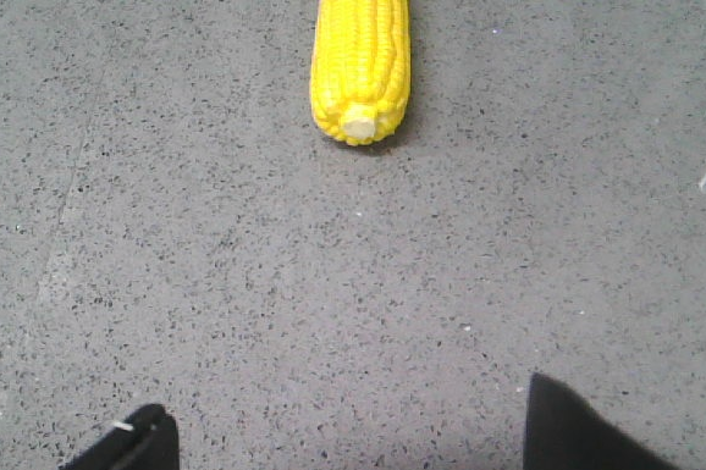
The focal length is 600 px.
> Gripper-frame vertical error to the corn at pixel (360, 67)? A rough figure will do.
The gripper's vertical error to the corn at pixel (360, 67), expressed in its own frame, is 6 centimeters up.
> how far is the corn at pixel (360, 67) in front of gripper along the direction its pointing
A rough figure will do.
Along the tool axis, the corn at pixel (360, 67) sits beyond the tool tip by 21 centimeters.
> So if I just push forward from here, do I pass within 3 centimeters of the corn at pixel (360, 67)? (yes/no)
No.
